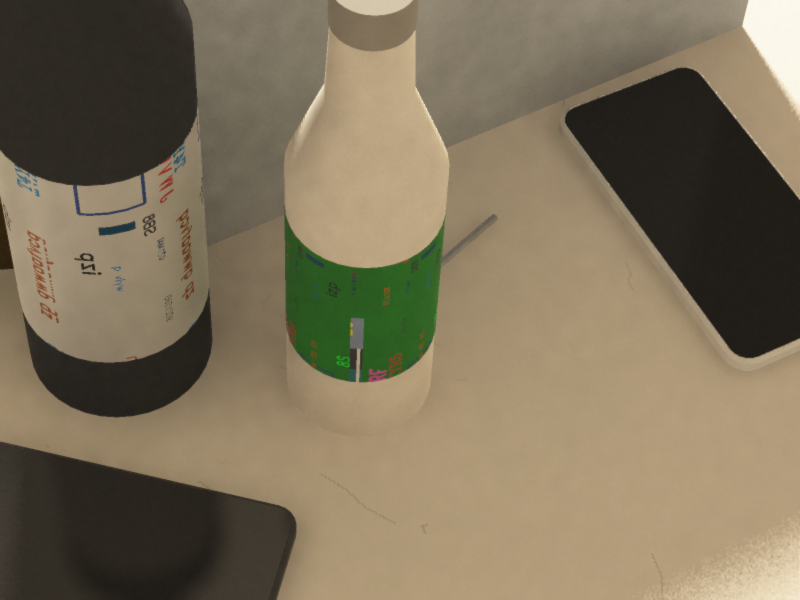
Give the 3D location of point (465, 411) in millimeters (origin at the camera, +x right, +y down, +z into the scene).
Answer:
(27, 46, 860)

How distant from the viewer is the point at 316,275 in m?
0.77

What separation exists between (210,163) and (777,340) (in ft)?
0.81

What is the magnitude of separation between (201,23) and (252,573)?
0.694 feet

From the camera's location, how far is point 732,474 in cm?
84.7

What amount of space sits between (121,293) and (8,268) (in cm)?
12.7

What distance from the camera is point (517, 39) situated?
908 mm

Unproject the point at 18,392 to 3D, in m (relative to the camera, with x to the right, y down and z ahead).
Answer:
(-0.157, 0.038, 0.858)

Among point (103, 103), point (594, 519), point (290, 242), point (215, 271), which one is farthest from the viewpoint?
point (215, 271)

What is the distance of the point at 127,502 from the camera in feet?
2.69

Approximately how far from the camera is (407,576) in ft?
2.67

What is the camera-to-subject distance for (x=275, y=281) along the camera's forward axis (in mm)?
896

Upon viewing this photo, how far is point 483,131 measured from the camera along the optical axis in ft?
3.11

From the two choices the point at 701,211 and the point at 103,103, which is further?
the point at 701,211

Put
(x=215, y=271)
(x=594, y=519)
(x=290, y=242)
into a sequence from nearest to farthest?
(x=290, y=242)
(x=594, y=519)
(x=215, y=271)

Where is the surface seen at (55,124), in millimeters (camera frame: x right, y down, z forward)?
(-116, -59, 705)

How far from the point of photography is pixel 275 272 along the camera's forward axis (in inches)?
35.37

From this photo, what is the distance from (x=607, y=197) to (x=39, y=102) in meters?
0.31

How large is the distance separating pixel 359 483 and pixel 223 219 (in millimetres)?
137

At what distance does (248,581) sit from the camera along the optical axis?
2.629 ft

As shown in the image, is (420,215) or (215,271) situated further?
(215,271)

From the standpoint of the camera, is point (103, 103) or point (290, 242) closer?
point (103, 103)

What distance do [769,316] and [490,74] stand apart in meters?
0.16
